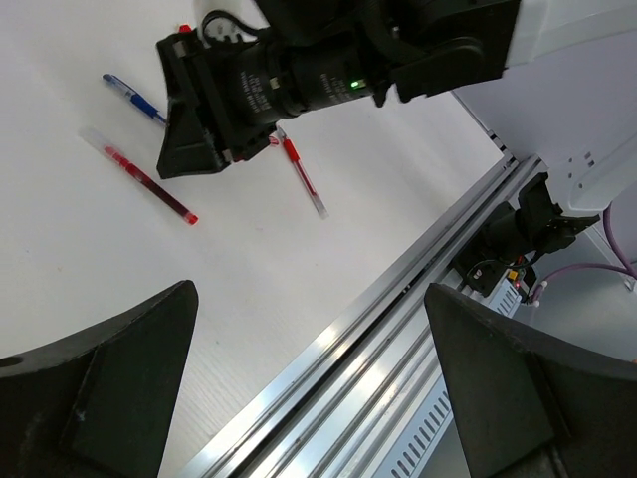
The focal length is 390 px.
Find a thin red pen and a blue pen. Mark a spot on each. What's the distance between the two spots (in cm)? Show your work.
Thin red pen: pixel (90, 134), depth ≈ 38.4 cm
Blue pen: pixel (124, 90), depth ≈ 41.5 cm
Gap in the image plane ≈ 6.0 cm
Depth gap = 41.5 − 38.4 = 3.1 cm
Distance = √(gap in the image plane² + depth gap²) = √(6.0² + 3.1²) = 6.8 cm
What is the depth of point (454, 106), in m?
0.727
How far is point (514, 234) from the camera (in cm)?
53.3
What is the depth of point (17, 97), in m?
0.366
